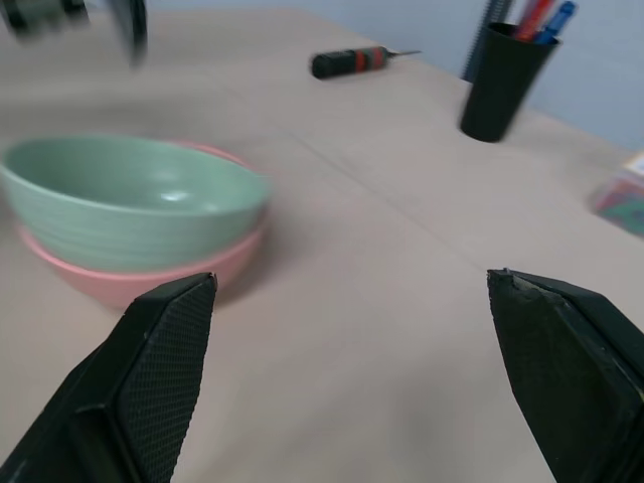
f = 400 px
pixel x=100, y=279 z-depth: 191 mm
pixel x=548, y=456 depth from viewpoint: 72 mm
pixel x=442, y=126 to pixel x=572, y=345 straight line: 481 mm
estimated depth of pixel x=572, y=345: 67 mm
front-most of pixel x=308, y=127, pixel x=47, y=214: pixel x=47, y=214
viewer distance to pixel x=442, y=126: 503 mm
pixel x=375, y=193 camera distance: 368 mm
